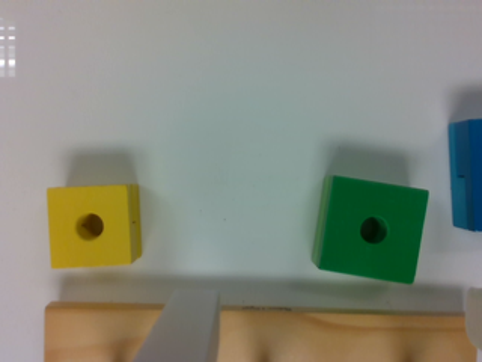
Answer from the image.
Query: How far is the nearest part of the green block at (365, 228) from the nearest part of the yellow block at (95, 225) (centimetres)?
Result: 10.9 cm
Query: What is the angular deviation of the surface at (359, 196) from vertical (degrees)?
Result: 89 degrees
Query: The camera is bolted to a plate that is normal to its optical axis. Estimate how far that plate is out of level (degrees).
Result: 1 degree
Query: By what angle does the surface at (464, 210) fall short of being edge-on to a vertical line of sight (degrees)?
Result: 3 degrees
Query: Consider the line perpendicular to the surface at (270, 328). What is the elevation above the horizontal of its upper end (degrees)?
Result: 88 degrees
